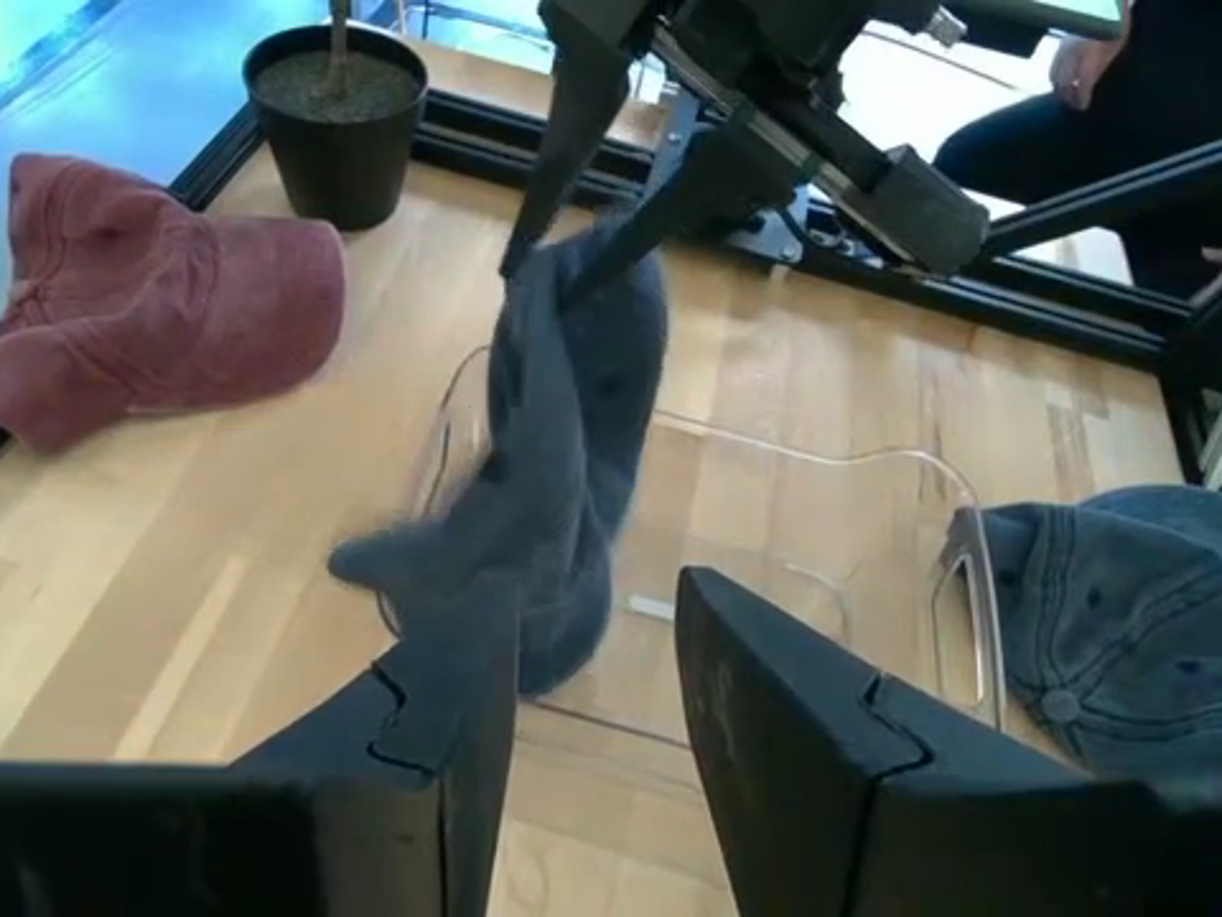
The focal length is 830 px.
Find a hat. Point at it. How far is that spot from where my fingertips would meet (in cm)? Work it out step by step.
Where the fingertips would meet: at (595, 612), depth ≈ 11.0 cm
Hat: at (174, 304), depth ≈ 46.5 cm
Forward = object depth - fingertip depth = 46.5 - 11.0 = 35.5 cm
Right of the fingertips ≈ -20.6 cm
Down from the fingertips ≈ -11.2 cm
Distance = sqrt(forward^2 + right^2 + down^2) = sqrt(35.5^2 + (-20.6)^2 + (-11.2)^2) = 42.5 cm
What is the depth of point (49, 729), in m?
0.38
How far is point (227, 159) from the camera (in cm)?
61.5
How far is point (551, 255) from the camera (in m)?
0.27
